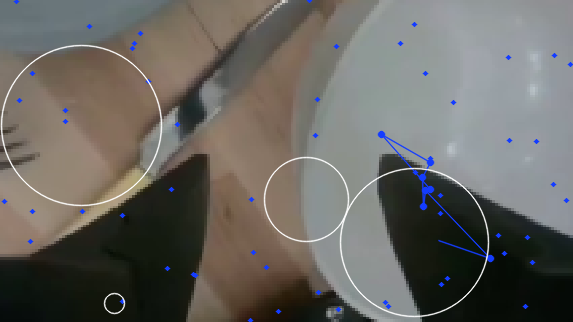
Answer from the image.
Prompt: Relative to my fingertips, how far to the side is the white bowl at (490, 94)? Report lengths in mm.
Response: right: 96 mm

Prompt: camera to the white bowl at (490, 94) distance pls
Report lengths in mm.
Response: 195 mm

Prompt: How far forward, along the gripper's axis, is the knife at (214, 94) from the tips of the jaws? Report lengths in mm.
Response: 74 mm

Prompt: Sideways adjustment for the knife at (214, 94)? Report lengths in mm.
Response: left: 28 mm

